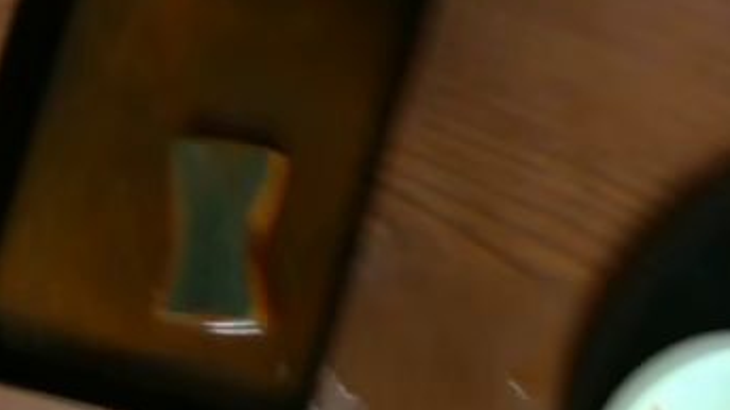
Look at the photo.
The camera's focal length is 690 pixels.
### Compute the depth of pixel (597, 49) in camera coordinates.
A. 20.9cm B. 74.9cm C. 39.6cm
C

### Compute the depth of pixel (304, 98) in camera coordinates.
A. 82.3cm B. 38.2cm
B

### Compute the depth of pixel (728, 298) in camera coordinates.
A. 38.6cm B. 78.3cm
A

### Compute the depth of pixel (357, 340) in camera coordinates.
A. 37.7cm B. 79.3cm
A

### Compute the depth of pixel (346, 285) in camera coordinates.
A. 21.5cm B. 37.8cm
B

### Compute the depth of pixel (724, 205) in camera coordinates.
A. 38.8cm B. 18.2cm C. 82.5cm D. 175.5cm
A

